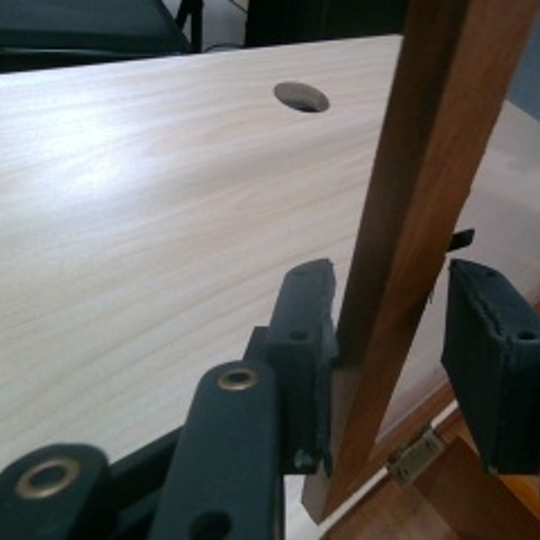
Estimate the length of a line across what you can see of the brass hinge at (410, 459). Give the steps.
Real span ≈ 2.0 cm
Opposite edges: (395, 475), (435, 435)
Span in pixels = sqrt((435 - 395)^2 + (475 - 435)^2) = 57 px
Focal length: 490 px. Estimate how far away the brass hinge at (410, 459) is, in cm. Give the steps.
Depth = focal length * real span / span in pixels = 490 * 2.0 / 57 = 17.2 cm
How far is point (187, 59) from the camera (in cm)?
41.1
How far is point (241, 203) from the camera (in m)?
0.31
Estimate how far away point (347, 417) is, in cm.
9.8
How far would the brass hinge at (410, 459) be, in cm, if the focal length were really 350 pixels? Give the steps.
Depth = focal length * real span / span in pixels = 350 * 2.0 / 57 = 12.3 cm
